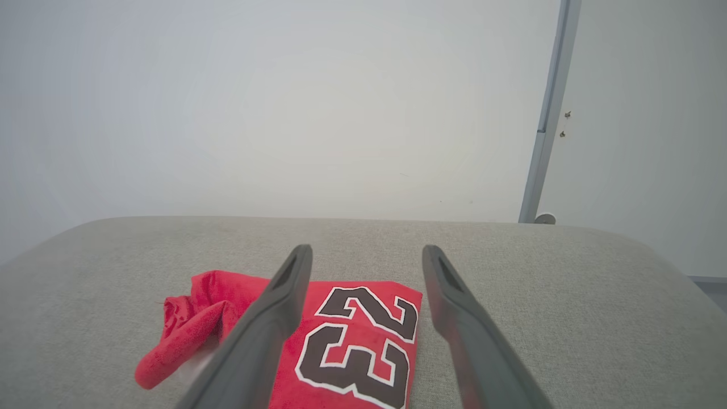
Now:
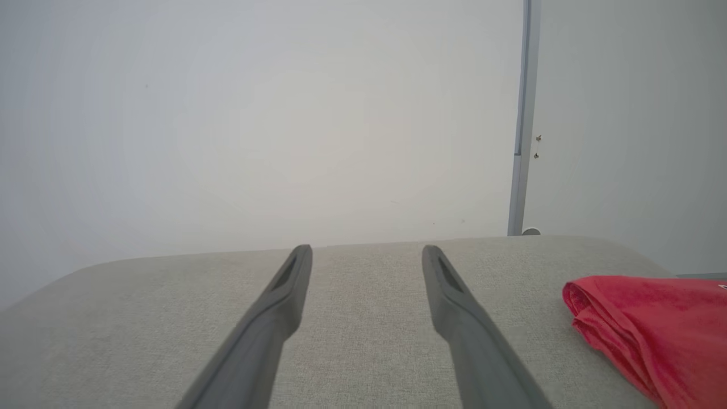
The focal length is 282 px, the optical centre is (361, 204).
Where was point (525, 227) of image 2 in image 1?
[539, 210]
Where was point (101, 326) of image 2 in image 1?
[88, 287]
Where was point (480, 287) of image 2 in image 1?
[474, 281]
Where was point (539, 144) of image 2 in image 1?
[567, 122]
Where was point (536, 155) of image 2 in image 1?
[562, 134]
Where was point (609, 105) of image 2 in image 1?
[653, 83]
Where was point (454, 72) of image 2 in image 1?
[476, 32]
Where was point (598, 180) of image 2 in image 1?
[627, 167]
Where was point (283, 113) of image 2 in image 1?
[283, 71]
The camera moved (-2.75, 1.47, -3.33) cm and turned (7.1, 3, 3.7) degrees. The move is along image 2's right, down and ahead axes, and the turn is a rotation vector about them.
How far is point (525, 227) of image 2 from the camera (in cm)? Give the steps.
Match in image 1: (539, 210)
Lens distortion: small
With the camera's turn undone = (539, 210) rotated by (-7.1, -3, -3.7) degrees = (521, 234)
Parallax in y = 234 - 227 = 7 px, too small to triangulate
Estimated depth ≈ 67.2 cm
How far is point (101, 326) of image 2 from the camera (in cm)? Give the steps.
Match in image 1: (88, 287)
Lens distortion: too large to triangulate
Estimated depth ≈ 35.5 cm
